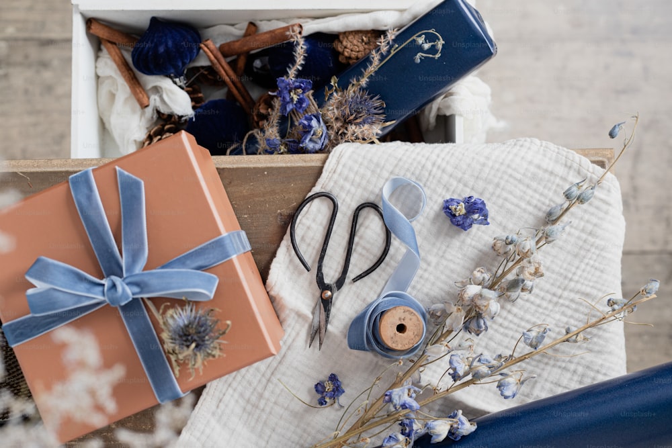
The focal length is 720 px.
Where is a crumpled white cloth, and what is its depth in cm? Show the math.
Position in the image: (128, 107)
Endpoints: (98, 84), (189, 116)
Span in the image = √((189 - 98)² + (116 - 84)²) = 96 px
Physical span ≈ 8.8 cm
Distance from the camera = focal length · physical span / span in the image = 720 · 8.8 / 96 = 66.0 cm
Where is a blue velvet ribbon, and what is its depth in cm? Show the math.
Position in the image: (396, 281)
Endpoints: (378, 353), (410, 180)
Span in the image = √((410 - 378)² + (353 - 180)²) = 176 px
Physical span ≈ 13.1 cm
Distance from the camera = focal length · physical span / span in the image = 720 · 13.1 / 176 = 53.6 cm
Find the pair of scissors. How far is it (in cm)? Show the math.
Position in the image: (319, 276)
Endpoints: (319, 347), (335, 198)
Span in the image = √((335 - 319)² + (347 - 198)²) = 150 px
Physical span ≈ 11.5 cm
Distance from the camera = focal length · physical span / span in the image = 720 · 11.5 / 150 = 55.2 cm
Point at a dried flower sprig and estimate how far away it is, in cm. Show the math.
Position in the image: (189, 334)
Endpoints: (148, 300), (214, 359)
Span in the image = √((214 - 148)² + (359 - 300)²) = 89 px
Physical span ≈ 5.6 cm
Distance from the camera = focal length · physical span / span in the image = 720 · 5.6 / 89 = 45.3 cm
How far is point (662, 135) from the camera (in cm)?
81.1
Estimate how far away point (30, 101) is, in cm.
79.4
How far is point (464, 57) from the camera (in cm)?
57.6
